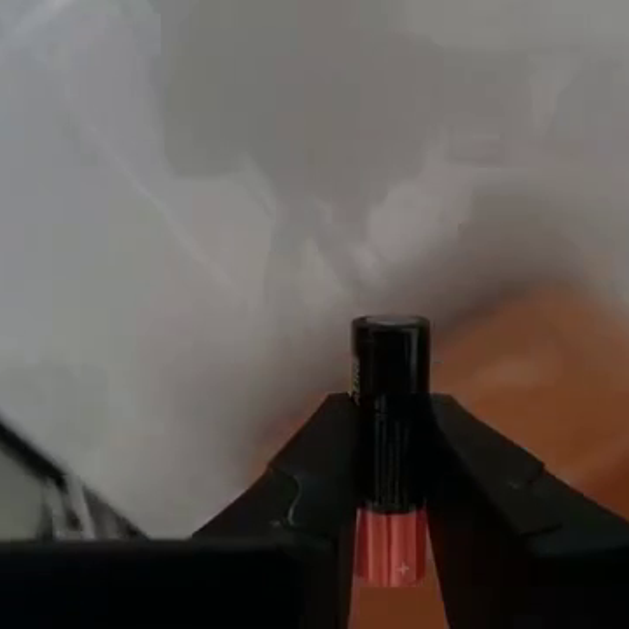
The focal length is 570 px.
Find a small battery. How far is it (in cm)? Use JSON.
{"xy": [388, 338], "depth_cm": 9.8}
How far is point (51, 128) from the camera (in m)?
0.15
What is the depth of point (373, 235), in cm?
16.2
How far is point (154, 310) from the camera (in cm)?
17.5
